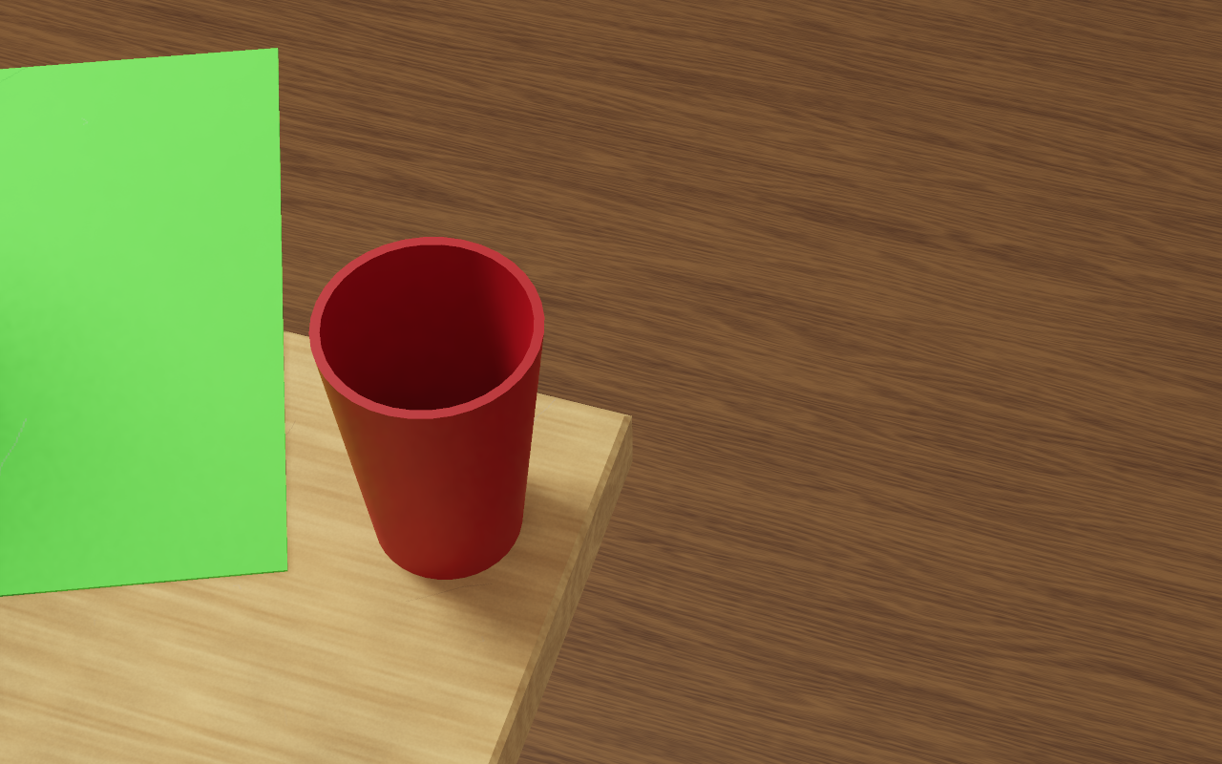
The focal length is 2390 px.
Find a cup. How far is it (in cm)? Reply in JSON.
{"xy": [429, 357], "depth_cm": 73.0}
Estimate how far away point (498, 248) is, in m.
1.667
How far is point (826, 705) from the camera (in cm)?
144.0
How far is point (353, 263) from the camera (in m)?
0.693
